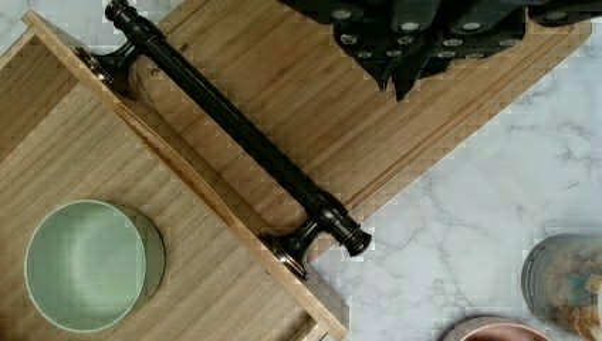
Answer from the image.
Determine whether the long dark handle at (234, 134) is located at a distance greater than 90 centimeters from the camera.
no
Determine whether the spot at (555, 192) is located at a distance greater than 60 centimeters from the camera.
no
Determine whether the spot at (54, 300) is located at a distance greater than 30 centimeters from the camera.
yes
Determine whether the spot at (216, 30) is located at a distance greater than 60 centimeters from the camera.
no
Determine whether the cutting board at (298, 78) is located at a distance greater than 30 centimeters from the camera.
yes
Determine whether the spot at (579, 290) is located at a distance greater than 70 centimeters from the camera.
no
